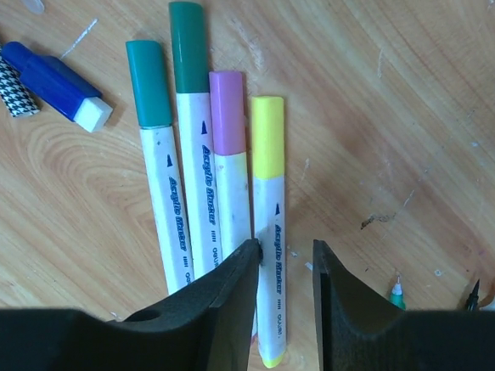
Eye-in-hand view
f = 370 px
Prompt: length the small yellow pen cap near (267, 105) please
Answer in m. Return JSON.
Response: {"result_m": 0.031}

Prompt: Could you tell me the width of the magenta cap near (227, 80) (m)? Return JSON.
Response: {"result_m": 0.012}

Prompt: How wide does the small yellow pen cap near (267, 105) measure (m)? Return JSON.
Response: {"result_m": 0.012}

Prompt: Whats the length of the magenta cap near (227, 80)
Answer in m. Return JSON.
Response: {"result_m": 0.030}

